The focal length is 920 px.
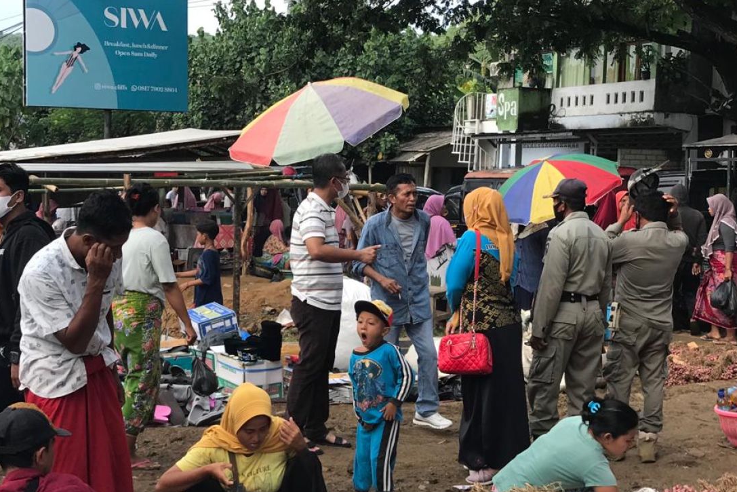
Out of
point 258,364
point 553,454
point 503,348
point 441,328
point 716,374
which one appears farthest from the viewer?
point 441,328

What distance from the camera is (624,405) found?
13.4 ft

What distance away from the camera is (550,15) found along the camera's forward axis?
1477 centimetres

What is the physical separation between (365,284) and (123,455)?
523 centimetres

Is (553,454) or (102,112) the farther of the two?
(102,112)

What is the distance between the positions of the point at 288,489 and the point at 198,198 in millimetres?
23583

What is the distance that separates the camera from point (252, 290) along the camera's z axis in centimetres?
1411

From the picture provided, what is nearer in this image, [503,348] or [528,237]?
[503,348]

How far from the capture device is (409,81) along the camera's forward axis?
25115 millimetres

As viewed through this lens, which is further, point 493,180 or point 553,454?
point 493,180

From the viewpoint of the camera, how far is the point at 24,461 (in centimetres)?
326

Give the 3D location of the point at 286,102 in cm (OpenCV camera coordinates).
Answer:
(-73, -127, 812)

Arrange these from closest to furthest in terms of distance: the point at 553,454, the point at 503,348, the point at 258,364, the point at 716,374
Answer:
the point at 553,454, the point at 503,348, the point at 258,364, the point at 716,374

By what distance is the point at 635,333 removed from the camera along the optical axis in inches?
236

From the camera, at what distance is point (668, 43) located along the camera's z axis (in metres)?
16.0

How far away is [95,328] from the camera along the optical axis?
3794mm

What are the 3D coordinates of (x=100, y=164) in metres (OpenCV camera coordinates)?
(-3.53, -1.07, 12.14)

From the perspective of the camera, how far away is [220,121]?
27141 mm

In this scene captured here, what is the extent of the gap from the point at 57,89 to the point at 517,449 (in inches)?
671

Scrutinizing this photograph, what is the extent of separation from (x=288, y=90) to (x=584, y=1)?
11110 millimetres

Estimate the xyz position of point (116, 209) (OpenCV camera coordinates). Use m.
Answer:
(-1.02, -0.15, 3.71)

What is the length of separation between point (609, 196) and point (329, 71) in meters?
15.8

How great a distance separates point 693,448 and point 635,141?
50.5 feet
